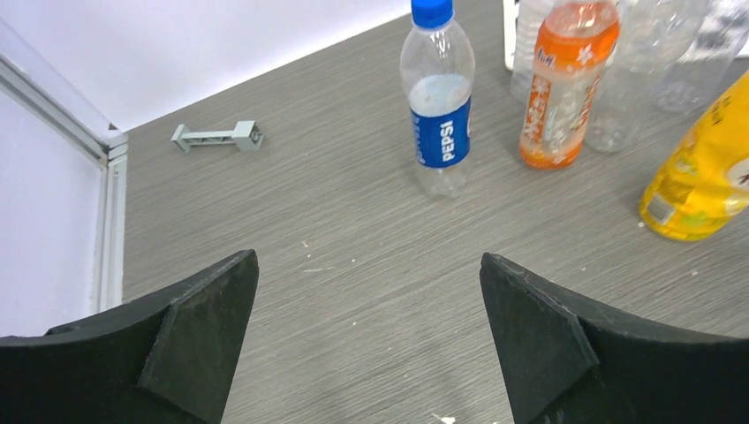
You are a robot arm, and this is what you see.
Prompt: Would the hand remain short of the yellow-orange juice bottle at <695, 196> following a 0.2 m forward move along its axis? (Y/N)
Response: N

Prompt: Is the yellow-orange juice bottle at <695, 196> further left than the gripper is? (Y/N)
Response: N

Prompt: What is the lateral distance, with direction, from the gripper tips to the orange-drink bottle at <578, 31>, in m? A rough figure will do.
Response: 0.17 m to the right

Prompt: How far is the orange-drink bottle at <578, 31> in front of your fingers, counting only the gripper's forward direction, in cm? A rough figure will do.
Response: 22 cm

